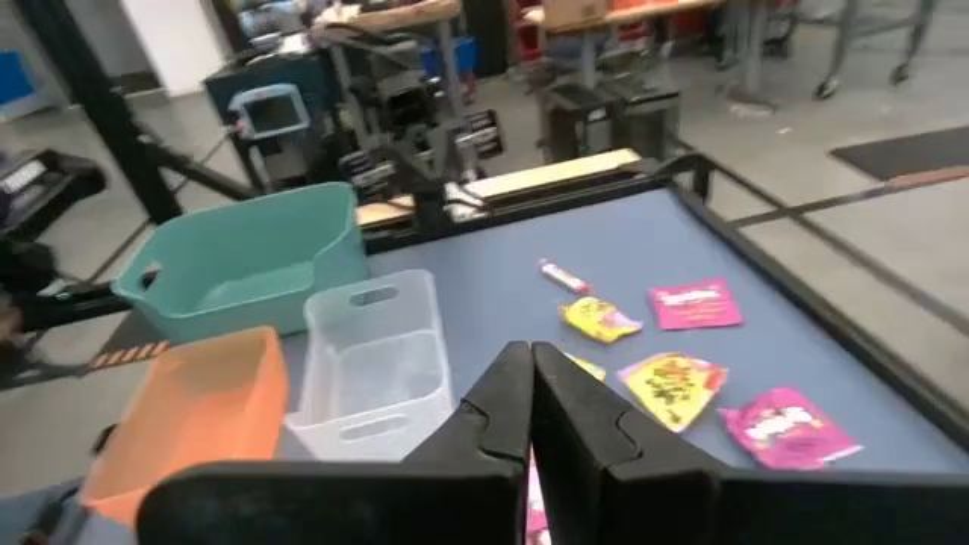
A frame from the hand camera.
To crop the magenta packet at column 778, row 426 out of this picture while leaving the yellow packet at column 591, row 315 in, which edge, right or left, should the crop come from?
right
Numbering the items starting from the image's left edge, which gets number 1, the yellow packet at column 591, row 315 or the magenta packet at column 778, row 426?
the yellow packet
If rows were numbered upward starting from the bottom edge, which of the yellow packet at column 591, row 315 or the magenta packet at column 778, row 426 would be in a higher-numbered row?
the yellow packet
